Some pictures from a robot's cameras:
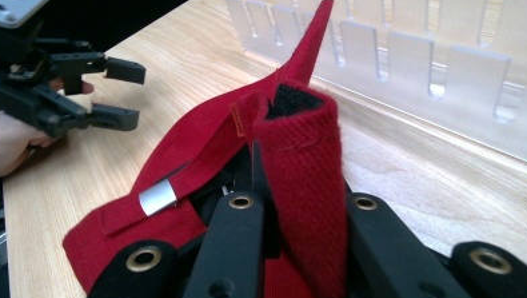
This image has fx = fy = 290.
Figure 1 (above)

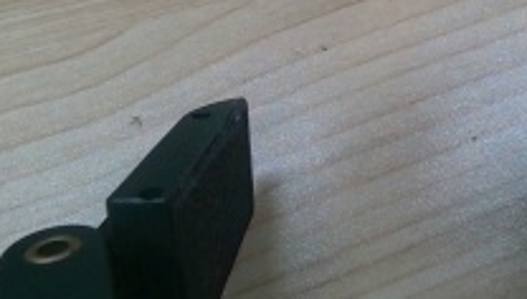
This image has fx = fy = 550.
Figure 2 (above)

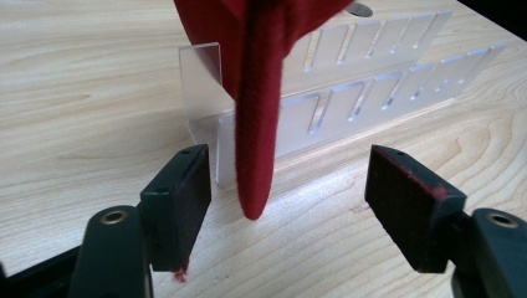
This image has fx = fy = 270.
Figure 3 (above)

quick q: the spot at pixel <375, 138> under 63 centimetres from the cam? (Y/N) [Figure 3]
Y
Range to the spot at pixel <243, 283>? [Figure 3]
18.1 centimetres
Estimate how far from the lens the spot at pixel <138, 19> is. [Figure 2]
16.8 centimetres
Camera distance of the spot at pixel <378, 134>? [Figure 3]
28.4 centimetres
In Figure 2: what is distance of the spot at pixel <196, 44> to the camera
16.3 centimetres
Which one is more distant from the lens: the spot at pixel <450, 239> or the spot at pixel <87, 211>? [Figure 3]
the spot at pixel <87, 211>
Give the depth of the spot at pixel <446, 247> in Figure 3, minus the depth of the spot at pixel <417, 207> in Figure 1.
-10.7 centimetres
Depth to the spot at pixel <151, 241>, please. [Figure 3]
7.2 centimetres
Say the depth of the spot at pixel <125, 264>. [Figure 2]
7.6 centimetres
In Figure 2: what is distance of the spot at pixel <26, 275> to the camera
6.8 centimetres
